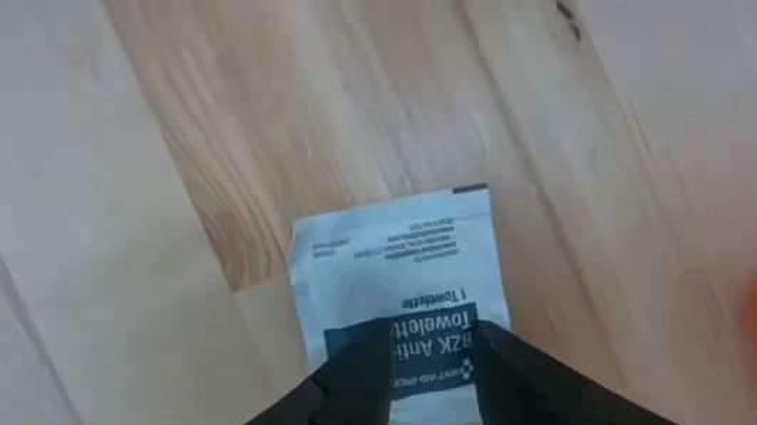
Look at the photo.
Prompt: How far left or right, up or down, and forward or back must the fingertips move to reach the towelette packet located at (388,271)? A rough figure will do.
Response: Roughly 0.01m left, 0.02m up and 0.01m back.

